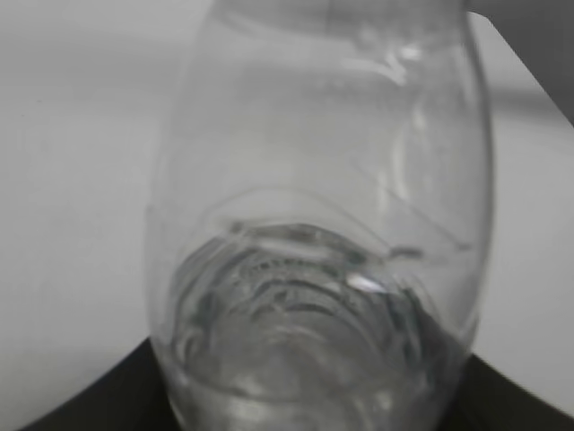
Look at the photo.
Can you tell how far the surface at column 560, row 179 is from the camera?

Maybe 29.1 cm.

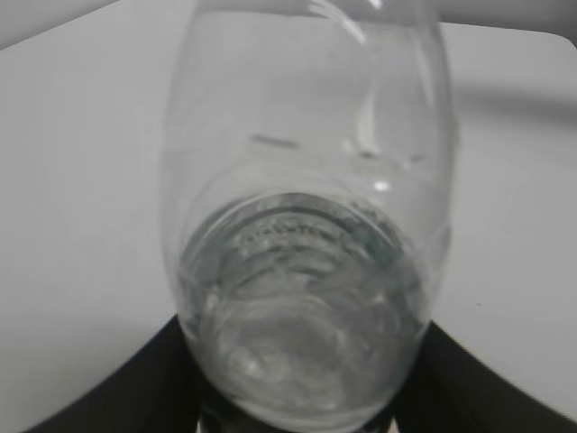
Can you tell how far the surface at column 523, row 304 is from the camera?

Maybe 20.9 cm.

